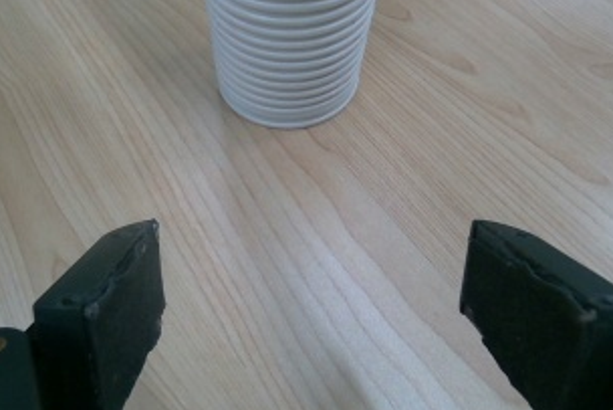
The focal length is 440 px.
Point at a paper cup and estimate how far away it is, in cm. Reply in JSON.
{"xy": [289, 27], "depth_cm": 16.3}
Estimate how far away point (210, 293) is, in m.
0.176
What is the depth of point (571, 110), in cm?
21.8
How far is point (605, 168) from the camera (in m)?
0.203
